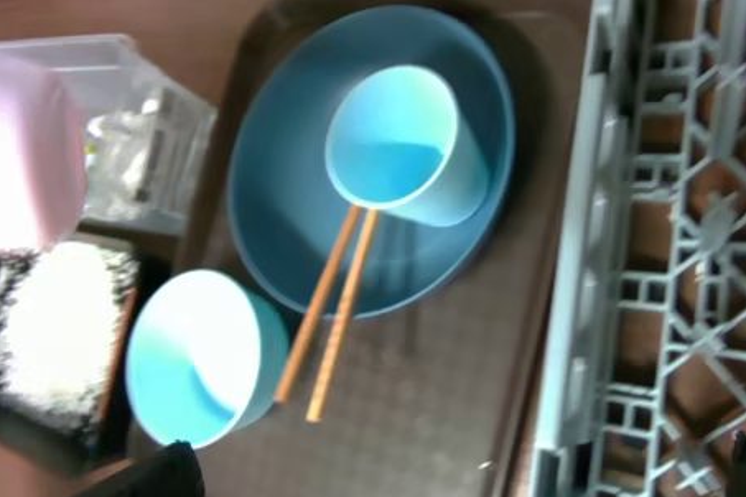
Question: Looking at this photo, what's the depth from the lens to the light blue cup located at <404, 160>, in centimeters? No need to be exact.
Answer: 33 centimeters from the camera.

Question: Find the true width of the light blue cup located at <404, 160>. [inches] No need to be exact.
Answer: Roughly 3 inches.

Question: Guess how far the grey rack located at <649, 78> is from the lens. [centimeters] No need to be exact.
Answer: That's 30 centimeters.

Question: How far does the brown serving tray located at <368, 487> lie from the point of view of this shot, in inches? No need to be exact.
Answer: 14 inches.

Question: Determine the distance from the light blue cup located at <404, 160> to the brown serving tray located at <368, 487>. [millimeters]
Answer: approx 211 millimeters

